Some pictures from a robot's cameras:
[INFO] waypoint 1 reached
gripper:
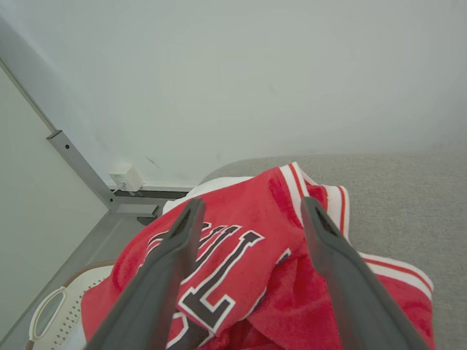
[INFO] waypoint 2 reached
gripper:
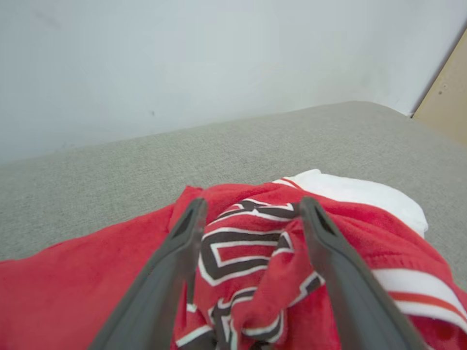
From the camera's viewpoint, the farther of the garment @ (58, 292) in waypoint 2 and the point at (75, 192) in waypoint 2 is the point at (75, 192) in waypoint 2.
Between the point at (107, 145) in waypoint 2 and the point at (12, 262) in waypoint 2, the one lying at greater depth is the point at (107, 145) in waypoint 2.
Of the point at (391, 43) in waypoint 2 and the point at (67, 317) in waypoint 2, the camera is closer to the point at (67, 317) in waypoint 2.
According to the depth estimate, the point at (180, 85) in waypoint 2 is 53 centimetres from the camera.
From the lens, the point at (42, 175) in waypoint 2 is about 23 centimetres away.
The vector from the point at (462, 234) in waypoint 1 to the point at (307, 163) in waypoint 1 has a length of 17 centimetres.
